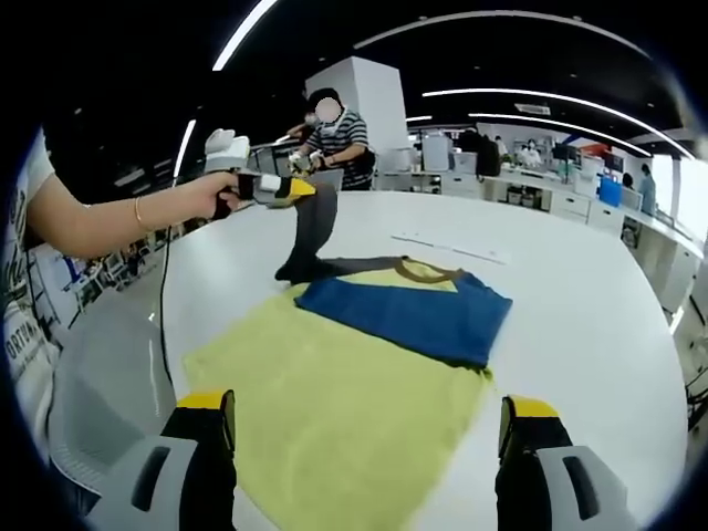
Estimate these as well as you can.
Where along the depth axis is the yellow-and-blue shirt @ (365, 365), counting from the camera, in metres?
approximately 0.247 metres
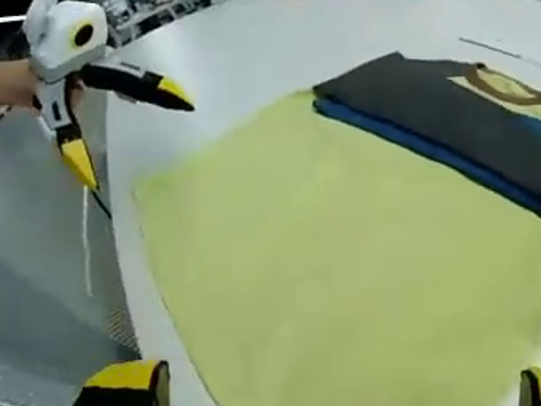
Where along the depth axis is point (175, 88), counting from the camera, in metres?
approximately 0.333 metres
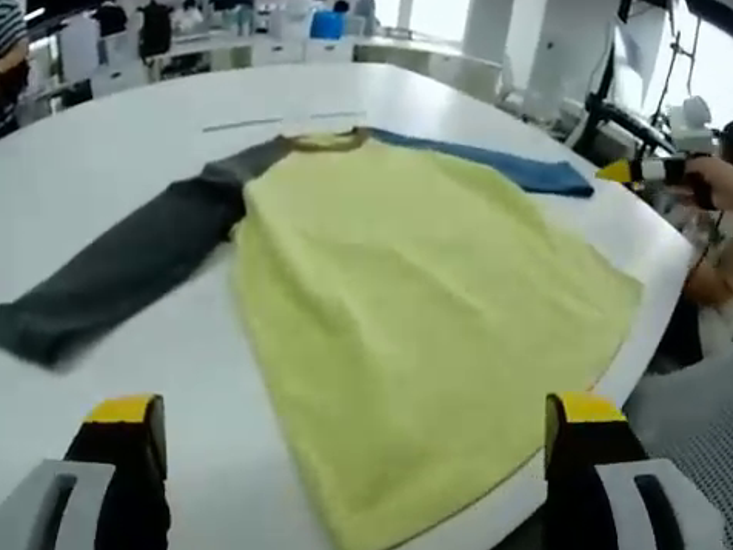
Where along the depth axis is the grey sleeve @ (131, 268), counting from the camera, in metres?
approximately 0.214 metres
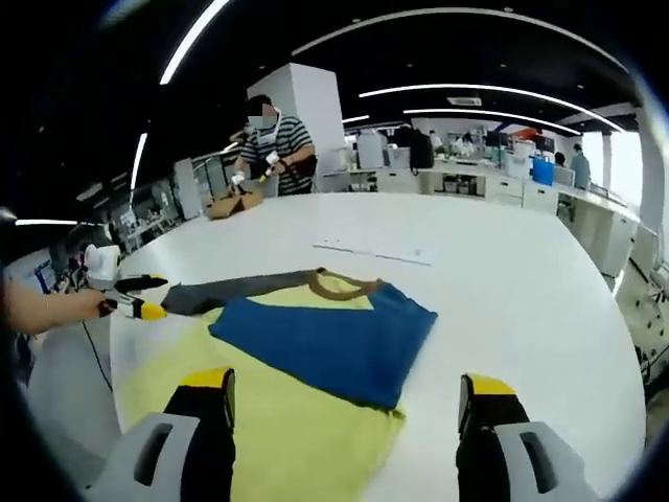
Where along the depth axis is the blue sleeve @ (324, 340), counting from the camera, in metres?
approximately 0.266 metres
